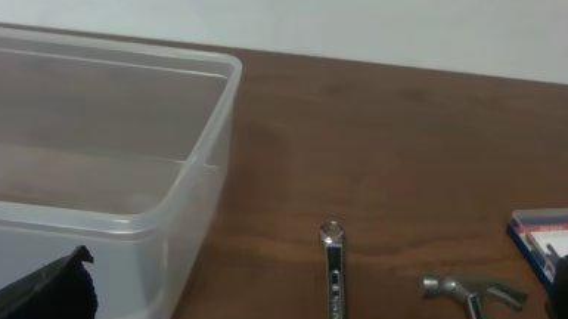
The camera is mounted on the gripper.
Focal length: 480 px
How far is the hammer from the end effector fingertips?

~0.241 meters

